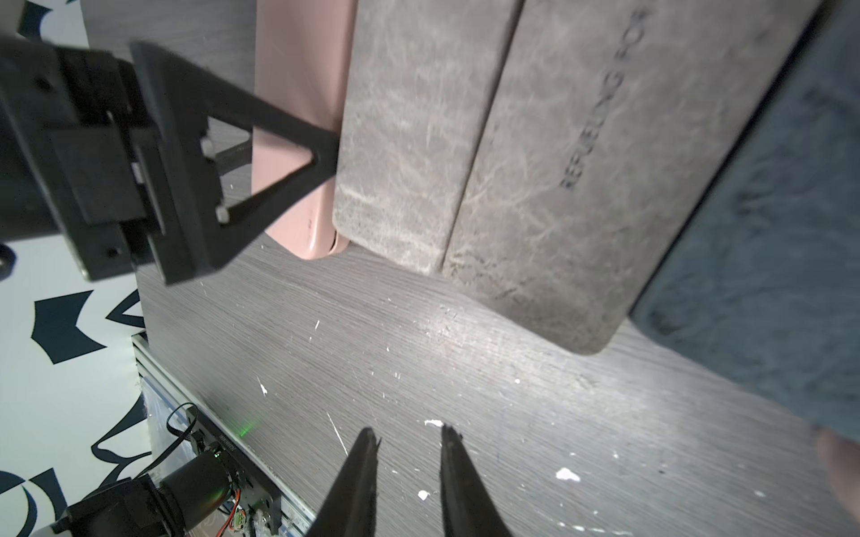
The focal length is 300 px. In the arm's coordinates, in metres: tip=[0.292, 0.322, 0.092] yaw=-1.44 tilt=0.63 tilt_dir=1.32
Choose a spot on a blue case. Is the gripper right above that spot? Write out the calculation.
Blue case: at (767, 278)
Spot straight below the gripper: (503, 342)
Error right in the picture: about 0.076 m
Error up in the picture: about 0.052 m
Picture right, in the arm's axes = (cos(yaw), sin(yaw)) = (cos(-1.44), sin(-1.44)) = (0.130, -0.991)
Picture up, in the arm's axes = (-sin(yaw), cos(yaw)) = (0.991, 0.130)
Move = error right * picture right + error up * picture up = 0.076 * (0.130, -0.991) + 0.052 * (0.991, 0.130) = (0.061, -0.069) m
Goal = tip + move = (0.292, 0.322) + (0.061, -0.069) = (0.353, 0.253) m
Distance to move = sqrt(0.061^2 + (-0.069)^2) = 0.092 m
Lined up (within 0.02 m)? 0.092 >= 0.02, so no
